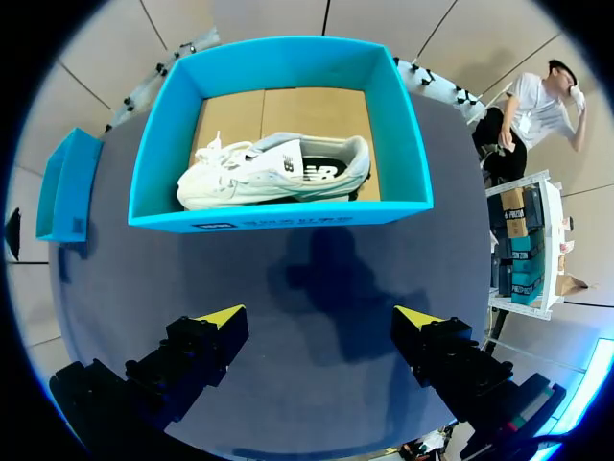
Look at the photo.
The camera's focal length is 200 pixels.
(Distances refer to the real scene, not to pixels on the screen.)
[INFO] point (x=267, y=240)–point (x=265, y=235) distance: 0.8 cm
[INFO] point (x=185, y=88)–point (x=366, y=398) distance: 71.5 cm
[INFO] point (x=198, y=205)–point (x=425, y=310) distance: 43.9 cm
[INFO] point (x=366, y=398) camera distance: 32.0 cm
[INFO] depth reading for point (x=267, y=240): 32.1 cm
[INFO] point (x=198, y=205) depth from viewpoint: 25.0 cm
